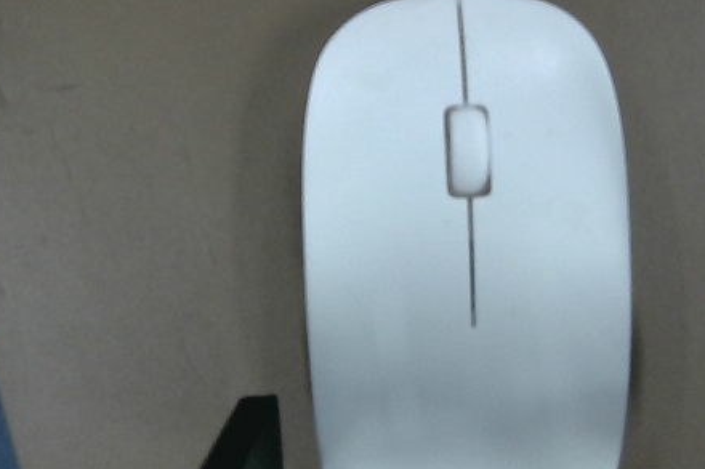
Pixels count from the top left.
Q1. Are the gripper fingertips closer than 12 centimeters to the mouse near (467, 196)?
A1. Yes.

